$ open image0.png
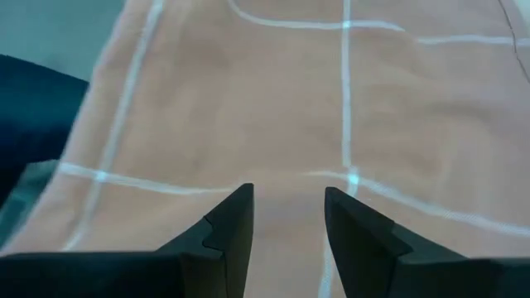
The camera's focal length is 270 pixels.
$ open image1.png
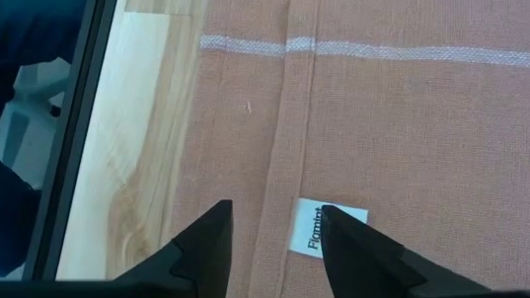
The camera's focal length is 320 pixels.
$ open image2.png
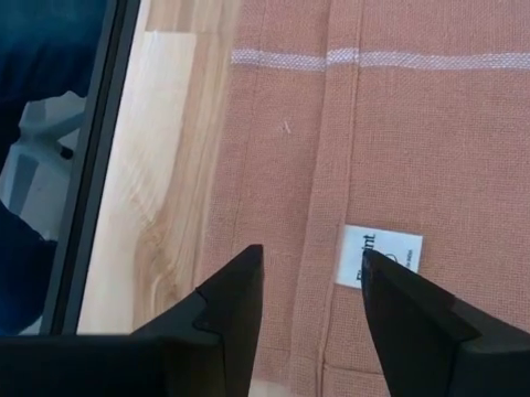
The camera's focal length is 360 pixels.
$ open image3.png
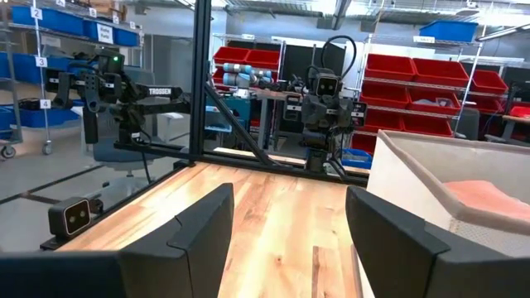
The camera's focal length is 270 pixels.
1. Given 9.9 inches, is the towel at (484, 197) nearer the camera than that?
No.
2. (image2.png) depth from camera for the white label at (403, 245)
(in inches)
5.8 inches.
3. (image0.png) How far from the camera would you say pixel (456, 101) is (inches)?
9.0 inches.
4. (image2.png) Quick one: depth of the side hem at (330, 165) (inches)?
6.2 inches.
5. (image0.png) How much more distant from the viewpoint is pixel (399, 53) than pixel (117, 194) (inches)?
1.5 inches.
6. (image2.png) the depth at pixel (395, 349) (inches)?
3.1 inches.
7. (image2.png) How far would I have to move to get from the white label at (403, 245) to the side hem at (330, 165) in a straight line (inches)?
1.8 inches.
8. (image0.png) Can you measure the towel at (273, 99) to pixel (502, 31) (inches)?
9.1 inches.
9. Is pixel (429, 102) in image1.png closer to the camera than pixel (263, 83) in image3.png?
Yes.
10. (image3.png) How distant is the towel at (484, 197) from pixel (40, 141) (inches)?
172.5 inches.
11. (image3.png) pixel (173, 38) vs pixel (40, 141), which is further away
Pixel (173, 38).
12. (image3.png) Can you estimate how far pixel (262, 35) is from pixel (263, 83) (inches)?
103.4 inches.
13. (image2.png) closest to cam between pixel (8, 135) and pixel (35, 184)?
Pixel (8, 135).
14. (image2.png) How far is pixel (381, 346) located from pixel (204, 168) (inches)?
4.5 inches.
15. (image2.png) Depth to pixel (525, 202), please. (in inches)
5.4 inches.
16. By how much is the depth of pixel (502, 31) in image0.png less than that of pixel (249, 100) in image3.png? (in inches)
96.0 inches.
